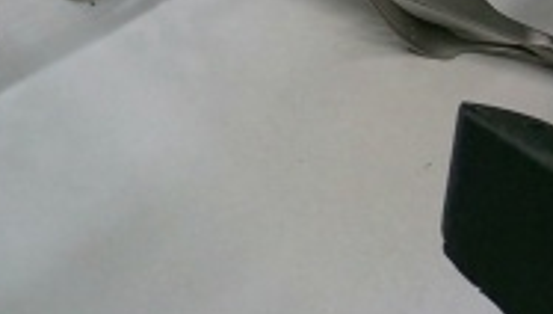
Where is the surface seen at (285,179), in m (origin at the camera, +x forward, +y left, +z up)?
(0.256, -0.002, -0.008)

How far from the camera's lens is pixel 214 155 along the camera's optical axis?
0.829ft

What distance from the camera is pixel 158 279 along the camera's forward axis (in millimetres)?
220

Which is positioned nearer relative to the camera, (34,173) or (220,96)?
(34,173)

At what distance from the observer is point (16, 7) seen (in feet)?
0.879

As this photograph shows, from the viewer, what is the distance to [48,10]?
271 mm

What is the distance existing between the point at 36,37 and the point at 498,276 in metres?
0.224

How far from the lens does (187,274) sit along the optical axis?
0.733 feet

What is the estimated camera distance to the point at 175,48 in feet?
0.911

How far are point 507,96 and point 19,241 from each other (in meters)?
0.221

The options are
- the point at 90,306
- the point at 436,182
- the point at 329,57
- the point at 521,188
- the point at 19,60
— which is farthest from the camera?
the point at 329,57

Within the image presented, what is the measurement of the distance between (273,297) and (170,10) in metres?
0.139

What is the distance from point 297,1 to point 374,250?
5.08 inches

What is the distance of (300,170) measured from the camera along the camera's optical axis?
0.260m

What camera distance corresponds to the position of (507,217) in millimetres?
91

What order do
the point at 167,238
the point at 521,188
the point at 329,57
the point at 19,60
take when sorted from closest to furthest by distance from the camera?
the point at 521,188
the point at 167,238
the point at 19,60
the point at 329,57

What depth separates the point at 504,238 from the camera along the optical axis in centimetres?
9.2

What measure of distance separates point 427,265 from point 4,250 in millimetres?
151

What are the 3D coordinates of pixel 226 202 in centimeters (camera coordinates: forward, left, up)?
(24.3, 2.0, -1.7)

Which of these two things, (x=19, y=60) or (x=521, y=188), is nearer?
(x=521, y=188)

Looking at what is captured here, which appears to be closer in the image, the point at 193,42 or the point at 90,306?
the point at 90,306

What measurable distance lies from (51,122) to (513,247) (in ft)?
0.633

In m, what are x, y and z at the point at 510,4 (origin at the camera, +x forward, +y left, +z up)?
(0.349, -0.118, 0.079)
